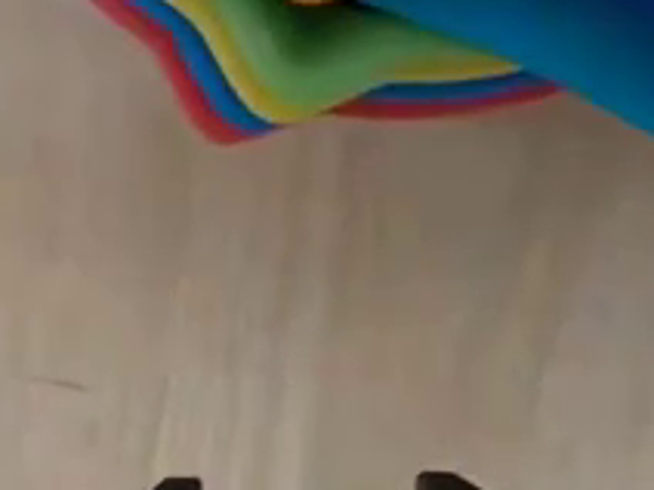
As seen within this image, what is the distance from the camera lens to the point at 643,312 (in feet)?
0.510

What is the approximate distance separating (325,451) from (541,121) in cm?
6.0

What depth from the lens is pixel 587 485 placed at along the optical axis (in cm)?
16.2

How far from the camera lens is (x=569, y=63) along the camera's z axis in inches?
3.19

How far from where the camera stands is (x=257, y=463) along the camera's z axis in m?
0.158

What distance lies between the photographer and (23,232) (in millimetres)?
148

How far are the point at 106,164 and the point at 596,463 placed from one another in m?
0.090

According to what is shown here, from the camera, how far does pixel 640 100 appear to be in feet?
0.270

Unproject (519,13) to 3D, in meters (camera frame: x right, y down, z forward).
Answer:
(0.014, -0.017, 0.079)

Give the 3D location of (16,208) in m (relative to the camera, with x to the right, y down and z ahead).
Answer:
(-0.047, -0.005, 0.147)

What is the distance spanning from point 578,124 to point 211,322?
2.39 inches

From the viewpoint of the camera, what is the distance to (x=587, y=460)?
0.161 m

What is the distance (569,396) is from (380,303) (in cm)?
3.3

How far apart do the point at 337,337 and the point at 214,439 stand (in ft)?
0.085

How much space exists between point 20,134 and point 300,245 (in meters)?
0.044

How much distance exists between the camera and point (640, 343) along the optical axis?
0.157m

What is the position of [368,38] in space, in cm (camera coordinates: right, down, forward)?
(0.3, -1.6, 8.4)

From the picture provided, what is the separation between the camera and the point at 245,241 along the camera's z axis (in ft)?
0.493
